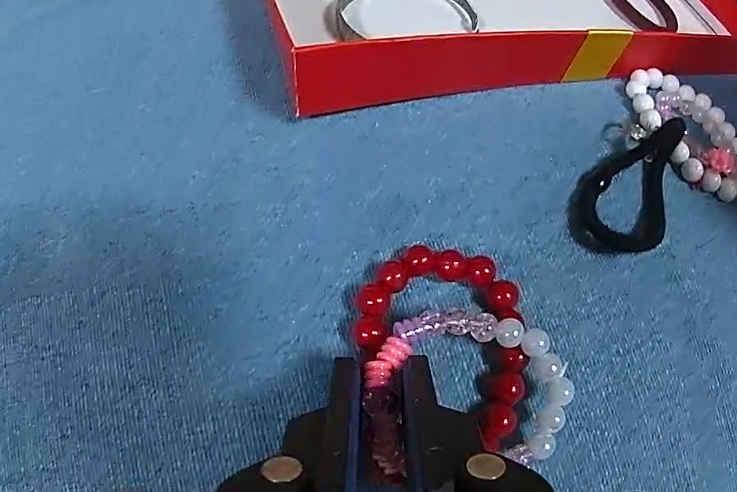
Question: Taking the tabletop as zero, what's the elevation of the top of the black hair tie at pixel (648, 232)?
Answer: approximately 16 mm

